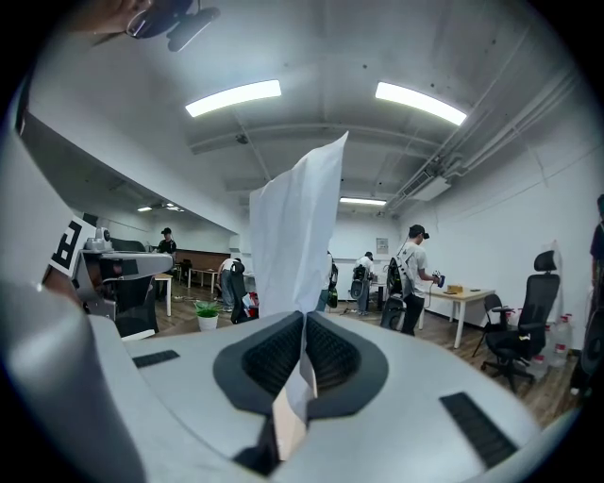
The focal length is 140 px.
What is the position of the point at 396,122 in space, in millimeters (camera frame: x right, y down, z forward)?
(1566, -2053, 1760)

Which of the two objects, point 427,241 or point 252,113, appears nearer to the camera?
point 252,113

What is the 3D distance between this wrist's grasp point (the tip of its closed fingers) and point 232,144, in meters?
3.274

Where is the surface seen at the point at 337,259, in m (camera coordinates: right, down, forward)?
(1.013, 0.589, 4.452)

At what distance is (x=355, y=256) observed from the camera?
172.28 inches

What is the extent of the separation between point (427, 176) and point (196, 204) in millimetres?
4939

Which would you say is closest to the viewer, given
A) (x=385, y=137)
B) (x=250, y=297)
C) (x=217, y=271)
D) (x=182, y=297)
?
(x=250, y=297)

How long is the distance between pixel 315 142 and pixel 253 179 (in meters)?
2.165

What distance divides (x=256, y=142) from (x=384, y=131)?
7.520 feet

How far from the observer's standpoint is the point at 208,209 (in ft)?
10.234

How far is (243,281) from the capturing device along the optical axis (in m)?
1.876

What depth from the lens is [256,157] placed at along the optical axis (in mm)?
2841

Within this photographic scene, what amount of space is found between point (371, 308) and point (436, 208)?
304.3 centimetres

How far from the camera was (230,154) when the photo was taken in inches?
106.34

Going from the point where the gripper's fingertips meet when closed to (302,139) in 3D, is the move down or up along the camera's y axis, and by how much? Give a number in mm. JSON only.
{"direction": "up", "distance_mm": 1852}

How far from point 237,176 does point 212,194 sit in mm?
818

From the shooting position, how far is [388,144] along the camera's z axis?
2046 millimetres

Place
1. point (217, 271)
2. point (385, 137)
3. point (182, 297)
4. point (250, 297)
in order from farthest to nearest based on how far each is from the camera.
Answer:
point (217, 271) > point (182, 297) > point (385, 137) > point (250, 297)

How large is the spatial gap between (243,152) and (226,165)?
2.325ft

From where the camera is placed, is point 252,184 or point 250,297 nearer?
point 250,297

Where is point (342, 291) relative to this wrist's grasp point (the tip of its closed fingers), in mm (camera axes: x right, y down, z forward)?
(1160, 1546, 4180)

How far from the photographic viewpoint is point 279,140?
2231mm

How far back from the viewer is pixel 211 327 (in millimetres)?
568

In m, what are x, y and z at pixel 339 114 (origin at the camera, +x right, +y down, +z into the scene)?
(0.558, -2.110, 1.867)

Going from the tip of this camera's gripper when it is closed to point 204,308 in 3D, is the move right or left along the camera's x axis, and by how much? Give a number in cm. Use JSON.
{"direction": "left", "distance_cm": 48.4}

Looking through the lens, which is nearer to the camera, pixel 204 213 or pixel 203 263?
pixel 204 213

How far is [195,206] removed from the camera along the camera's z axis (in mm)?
2714
